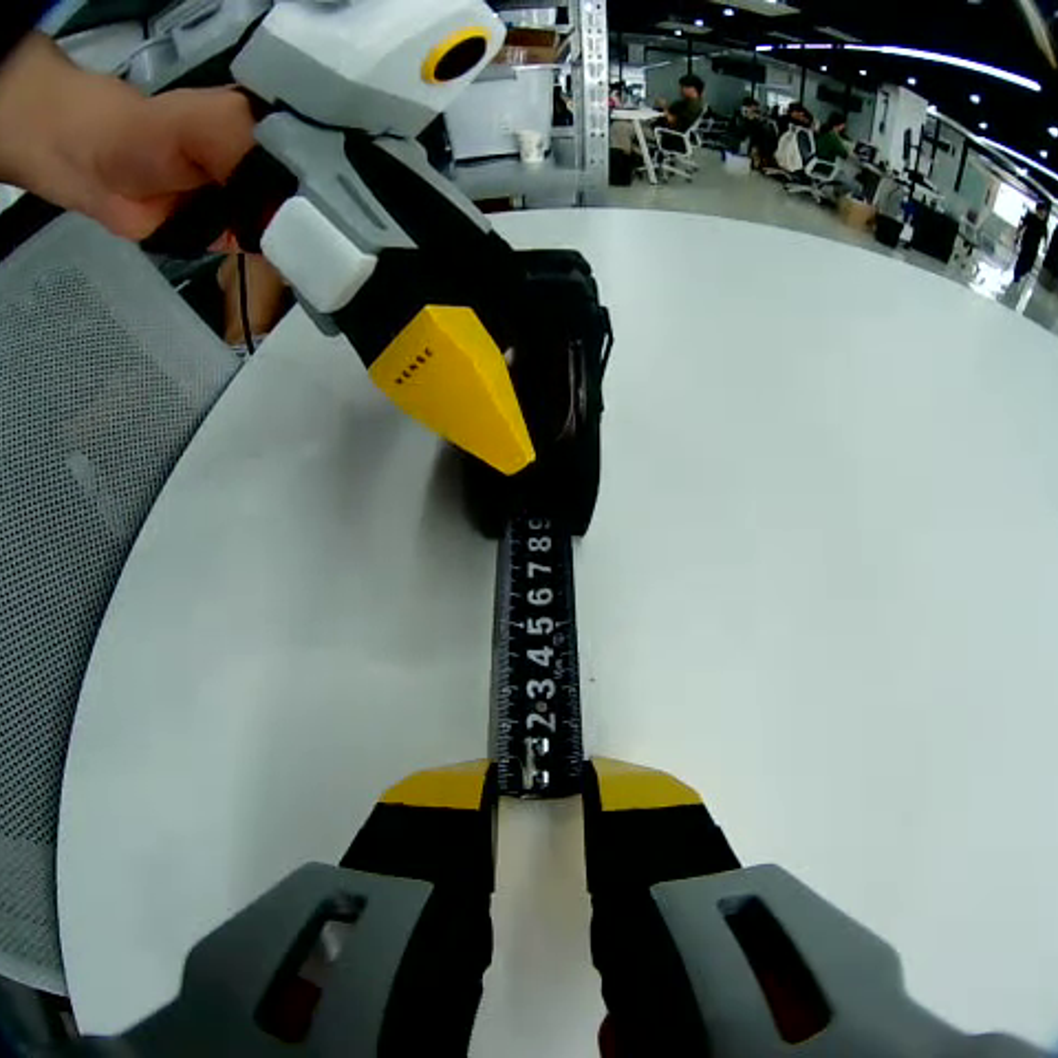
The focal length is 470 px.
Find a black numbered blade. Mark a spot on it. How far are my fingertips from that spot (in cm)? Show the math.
Where the fingertips would meet: at (540, 754), depth ~ 12.5 cm
Black numbered blade: at (536, 726), depth ~ 11.7 cm
Ahead = object depth - fingertip depth = 11.7 - 12.5 = -0.8 cm
Right of the fingertips ~ -0.1 cm
Down from the fingertips ~ -1.3 cm
Total distance = sqrt(ahead**2 + right**2 + down**2) = sqrt((-0.8)**2 + (-0.1)**2 + (-1.3)**2) = 1.5 cm
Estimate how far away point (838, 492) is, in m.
0.174
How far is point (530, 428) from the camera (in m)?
0.142
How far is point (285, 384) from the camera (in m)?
0.253
